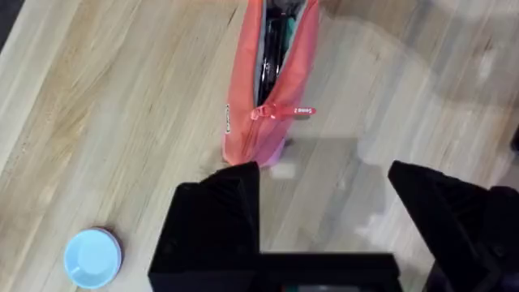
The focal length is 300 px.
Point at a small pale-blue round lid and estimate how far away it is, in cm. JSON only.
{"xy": [92, 259], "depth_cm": 41.2}
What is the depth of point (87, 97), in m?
0.438
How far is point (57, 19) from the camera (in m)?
0.451
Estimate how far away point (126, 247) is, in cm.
41.9
